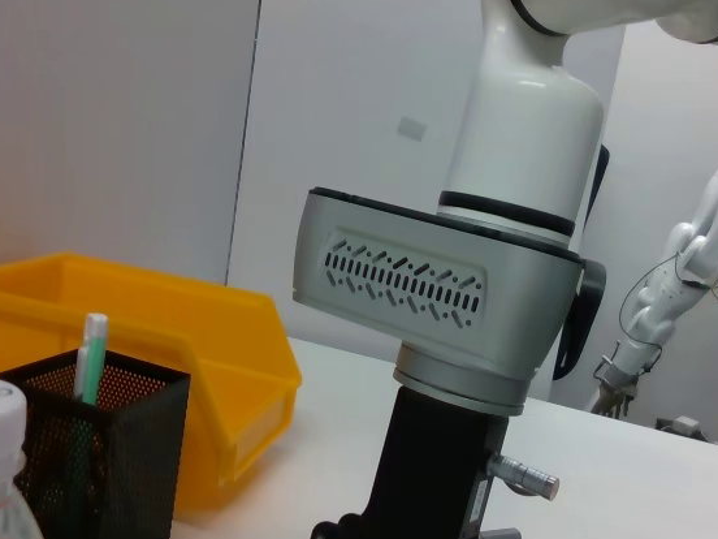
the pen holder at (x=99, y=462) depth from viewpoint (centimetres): 38.8
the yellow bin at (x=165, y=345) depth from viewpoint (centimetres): 47.7
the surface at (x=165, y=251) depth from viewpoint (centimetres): 81.4
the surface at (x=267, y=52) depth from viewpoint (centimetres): 89.6
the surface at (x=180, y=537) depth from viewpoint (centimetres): 48.4
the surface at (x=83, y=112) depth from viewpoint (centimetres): 64.9
